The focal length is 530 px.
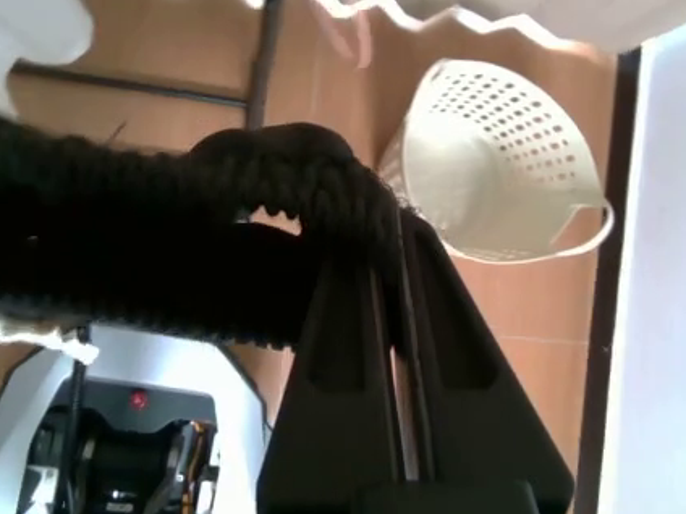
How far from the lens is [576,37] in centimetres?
135.5

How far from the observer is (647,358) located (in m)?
1.249

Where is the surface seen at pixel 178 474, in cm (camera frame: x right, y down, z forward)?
(-31.7, 42.0, 101.9)

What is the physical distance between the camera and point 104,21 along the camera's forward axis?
1170 mm

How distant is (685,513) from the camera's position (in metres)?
1.116

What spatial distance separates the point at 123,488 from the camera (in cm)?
96.0

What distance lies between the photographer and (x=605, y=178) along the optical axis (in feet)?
4.686

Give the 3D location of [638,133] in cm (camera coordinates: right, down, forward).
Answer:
(75.7, -31.8, 134.2)

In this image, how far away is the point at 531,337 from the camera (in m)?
1.402

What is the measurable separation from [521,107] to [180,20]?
2.619 feet

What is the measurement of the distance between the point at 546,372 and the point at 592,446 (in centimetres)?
22.1

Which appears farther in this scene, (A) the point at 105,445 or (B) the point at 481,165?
(B) the point at 481,165

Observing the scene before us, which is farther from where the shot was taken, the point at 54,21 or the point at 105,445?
the point at 105,445

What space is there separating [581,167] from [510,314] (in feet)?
1.504

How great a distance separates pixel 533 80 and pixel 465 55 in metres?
0.199

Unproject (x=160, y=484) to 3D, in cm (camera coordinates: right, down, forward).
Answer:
(-33.8, 42.2, 97.9)

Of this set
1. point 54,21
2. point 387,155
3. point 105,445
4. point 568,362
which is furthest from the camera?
point 568,362

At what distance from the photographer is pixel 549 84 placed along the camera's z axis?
4.587 ft

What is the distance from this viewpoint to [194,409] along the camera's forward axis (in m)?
0.982

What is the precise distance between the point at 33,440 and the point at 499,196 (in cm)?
111.6

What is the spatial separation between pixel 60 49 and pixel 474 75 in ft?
2.451

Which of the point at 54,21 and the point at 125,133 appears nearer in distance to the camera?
the point at 54,21

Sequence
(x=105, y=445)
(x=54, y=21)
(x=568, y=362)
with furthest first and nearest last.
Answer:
(x=568, y=362)
(x=105, y=445)
(x=54, y=21)
